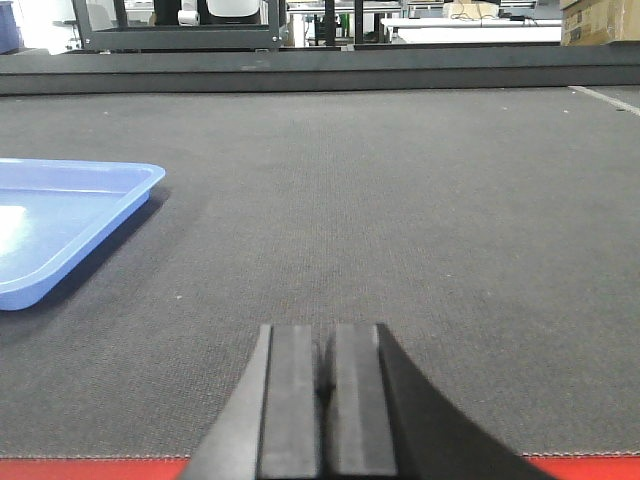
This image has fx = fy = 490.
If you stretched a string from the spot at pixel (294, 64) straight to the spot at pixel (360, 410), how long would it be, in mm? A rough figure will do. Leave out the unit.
1023

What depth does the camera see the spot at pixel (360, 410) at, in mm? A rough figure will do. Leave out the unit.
85

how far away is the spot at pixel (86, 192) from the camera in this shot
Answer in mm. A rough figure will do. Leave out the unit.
541

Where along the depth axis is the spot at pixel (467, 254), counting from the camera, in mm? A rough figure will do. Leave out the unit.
432

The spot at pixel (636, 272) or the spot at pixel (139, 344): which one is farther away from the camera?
spot at pixel (636, 272)

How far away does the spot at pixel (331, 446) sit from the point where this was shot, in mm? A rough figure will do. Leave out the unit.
80

